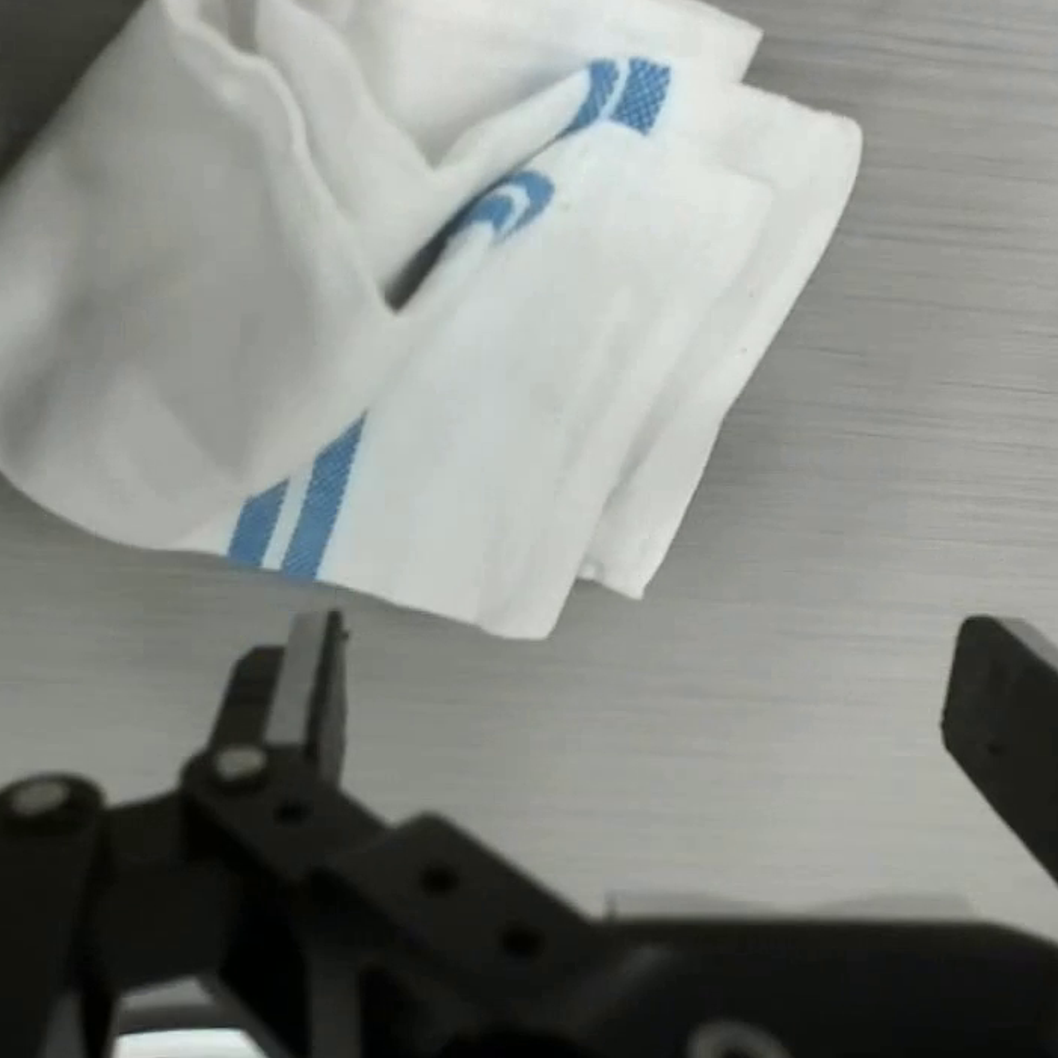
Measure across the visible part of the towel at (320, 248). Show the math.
Actual span ≈ 18.1 cm
Endpoints: (11, 173), (760, 356)
Span in pixels = √((760 - 11)² + (356 - 173)²) = 771 px
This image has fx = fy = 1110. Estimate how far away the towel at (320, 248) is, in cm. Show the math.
Distance = focal length × actual span / span in pixels = 1110 × 18.1 / 771 = 26.1 cm
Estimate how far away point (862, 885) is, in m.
0.41
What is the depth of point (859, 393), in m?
0.29
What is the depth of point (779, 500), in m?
0.31
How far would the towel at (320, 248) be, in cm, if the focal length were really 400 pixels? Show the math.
Distance = focal length × actual span / span in pixels = 400 × 18.1 / 771 = 9.4 cm
